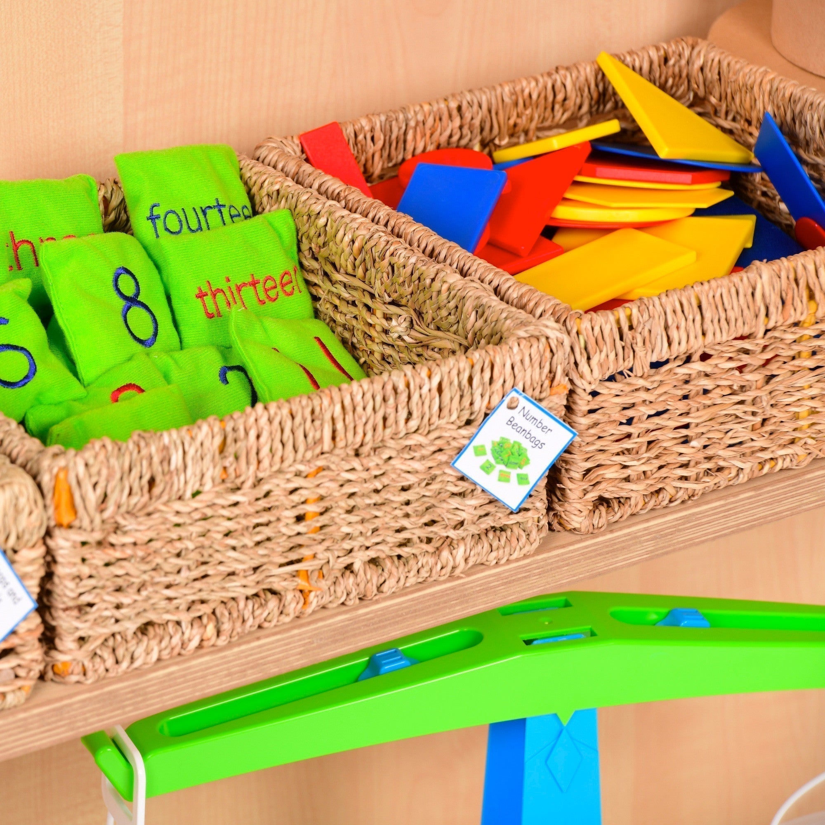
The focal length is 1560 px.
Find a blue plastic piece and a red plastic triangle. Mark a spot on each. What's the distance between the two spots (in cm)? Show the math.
Blue plastic piece: pixel (653, 155), depth ≈ 108.5 cm
Red plastic triangle: pixel (533, 197), depth ≈ 103.5 cm
Difference across the image ≈ 9.4 cm
Depth difference = 108.5 - 103.5 = 5.0 cm
Straight-line distance = √(difference across the image² + depth difference²) = √(9.4² + 5.0²) = 10.6 cm
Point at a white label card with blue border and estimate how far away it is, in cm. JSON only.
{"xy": [514, 449], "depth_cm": 84.1}
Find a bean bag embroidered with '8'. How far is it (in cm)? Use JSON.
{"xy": [106, 301], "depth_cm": 93.0}
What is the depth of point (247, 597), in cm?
82.1
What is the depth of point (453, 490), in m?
0.844
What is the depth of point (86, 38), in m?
1.030
